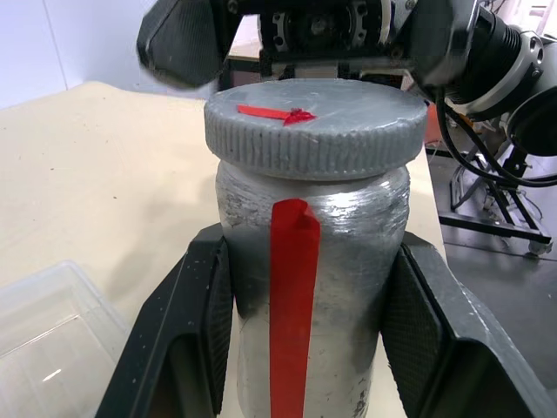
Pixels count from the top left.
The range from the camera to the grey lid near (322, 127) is 5.9 centimeters.
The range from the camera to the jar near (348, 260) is 6.7 centimeters.
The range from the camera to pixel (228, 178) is 7.1 centimeters.
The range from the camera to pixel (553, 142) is 25.5 centimeters.
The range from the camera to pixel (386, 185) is 6.7 centimeters.
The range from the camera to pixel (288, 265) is 6.7 centimeters.
